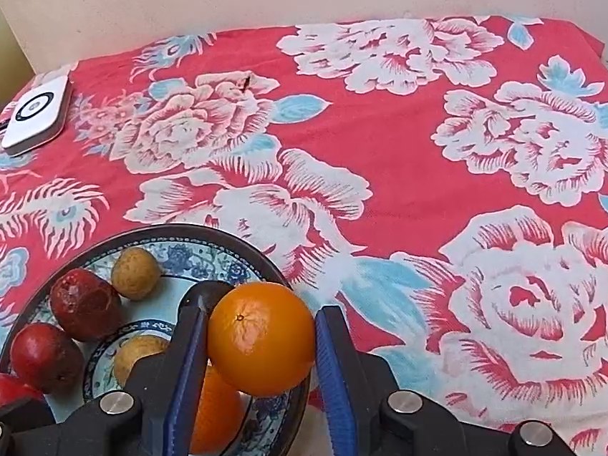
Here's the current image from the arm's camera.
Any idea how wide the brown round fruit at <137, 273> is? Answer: 0.8 inches
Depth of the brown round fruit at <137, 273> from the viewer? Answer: The camera is 7.4 inches from the brown round fruit at <137, 273>.
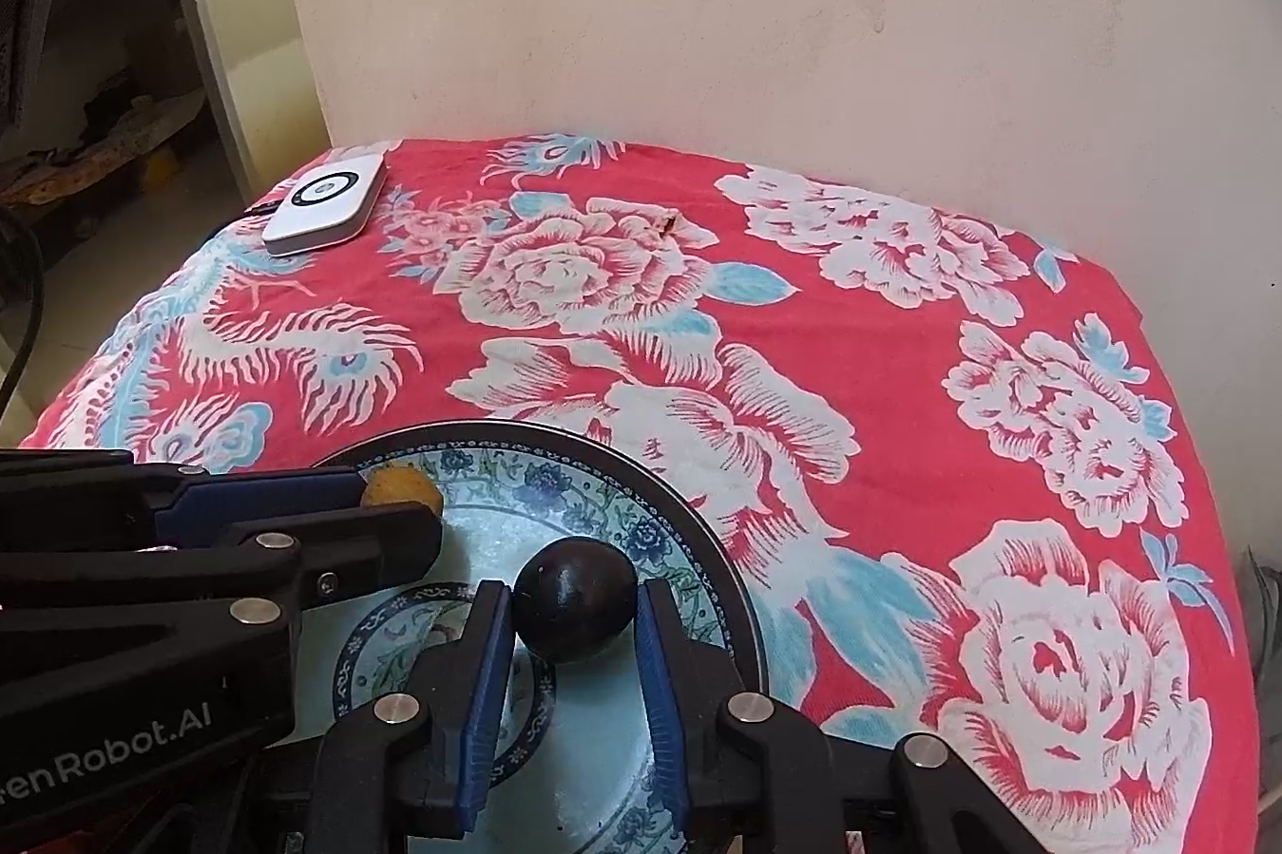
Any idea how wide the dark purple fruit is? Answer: 1.1 inches
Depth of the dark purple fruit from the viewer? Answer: The camera is 4.4 inches from the dark purple fruit.
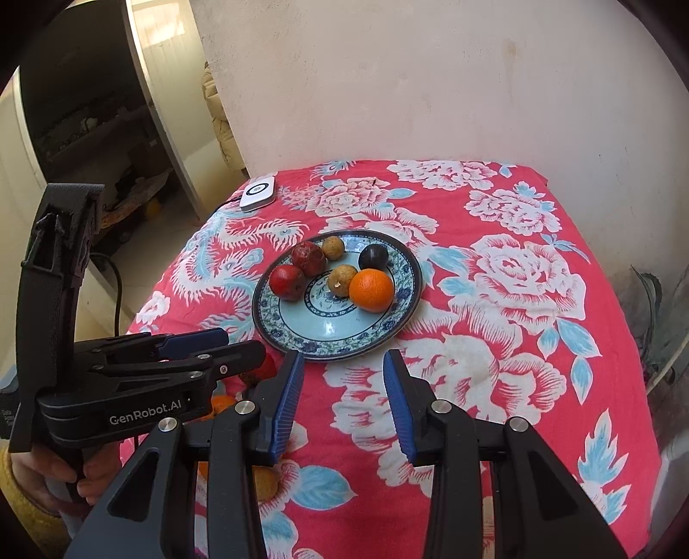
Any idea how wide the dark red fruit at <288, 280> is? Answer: 1.3 inches
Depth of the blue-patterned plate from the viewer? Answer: The camera is 8.3 inches from the blue-patterned plate.
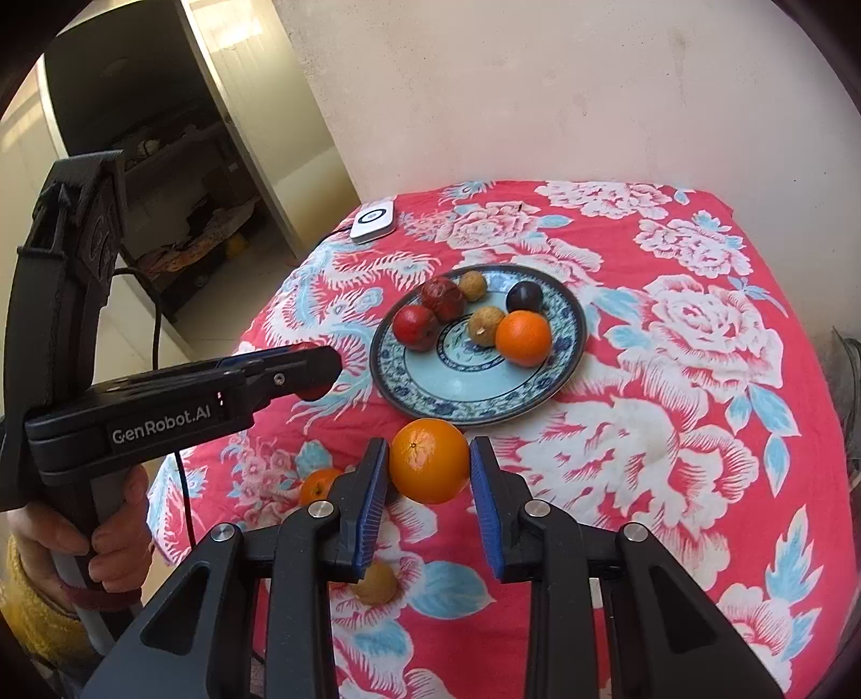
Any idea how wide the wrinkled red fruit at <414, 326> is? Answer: 1.2 inches
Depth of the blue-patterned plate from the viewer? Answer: The camera is 8.2 inches from the blue-patterned plate.
